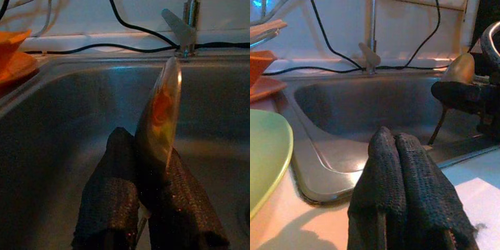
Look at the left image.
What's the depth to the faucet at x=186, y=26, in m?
Approximately 0.342 m.
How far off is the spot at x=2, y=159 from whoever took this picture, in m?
Approximately 0.210 m.
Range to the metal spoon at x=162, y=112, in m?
Approximately 0.064 m.
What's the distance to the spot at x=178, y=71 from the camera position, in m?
Approximately 0.063 m.
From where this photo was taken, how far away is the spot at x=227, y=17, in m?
Approximately 0.365 m.
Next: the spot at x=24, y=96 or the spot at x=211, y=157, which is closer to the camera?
The spot at x=24, y=96.
